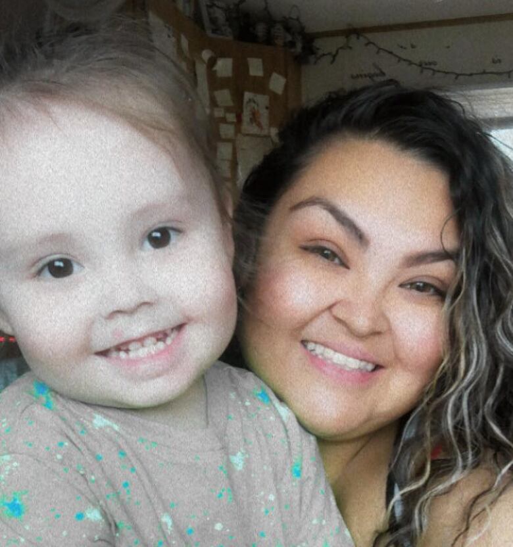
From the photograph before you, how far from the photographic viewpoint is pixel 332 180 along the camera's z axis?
109 cm

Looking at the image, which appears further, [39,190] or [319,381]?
[319,381]

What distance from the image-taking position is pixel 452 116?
3.85 feet

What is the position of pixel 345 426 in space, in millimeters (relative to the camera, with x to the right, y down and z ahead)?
(122, 209, 1044)

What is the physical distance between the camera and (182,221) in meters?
0.76

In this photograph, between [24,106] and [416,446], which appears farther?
[416,446]

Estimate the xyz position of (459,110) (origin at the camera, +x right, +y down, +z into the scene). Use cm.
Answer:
(33, -26, 123)

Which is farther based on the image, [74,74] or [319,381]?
[319,381]

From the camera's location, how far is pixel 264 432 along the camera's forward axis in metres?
0.92

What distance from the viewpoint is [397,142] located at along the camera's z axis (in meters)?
1.12

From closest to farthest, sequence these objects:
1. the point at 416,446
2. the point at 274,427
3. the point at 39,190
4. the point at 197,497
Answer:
the point at 39,190 → the point at 197,497 → the point at 274,427 → the point at 416,446

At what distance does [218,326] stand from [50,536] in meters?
0.25

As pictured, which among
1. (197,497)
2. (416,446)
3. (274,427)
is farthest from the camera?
(416,446)

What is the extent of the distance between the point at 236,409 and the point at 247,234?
0.26 m

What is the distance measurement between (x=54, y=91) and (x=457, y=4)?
355 cm

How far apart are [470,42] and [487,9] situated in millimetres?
195

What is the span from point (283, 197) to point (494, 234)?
0.31 m

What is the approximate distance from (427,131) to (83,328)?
2.12ft

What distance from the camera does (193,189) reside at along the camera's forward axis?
78 cm

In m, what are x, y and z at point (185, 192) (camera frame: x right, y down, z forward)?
(-0.07, -0.08, 0.76)

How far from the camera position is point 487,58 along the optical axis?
4.06 meters

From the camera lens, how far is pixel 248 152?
3043 mm

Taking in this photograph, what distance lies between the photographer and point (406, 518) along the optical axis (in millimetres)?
1031
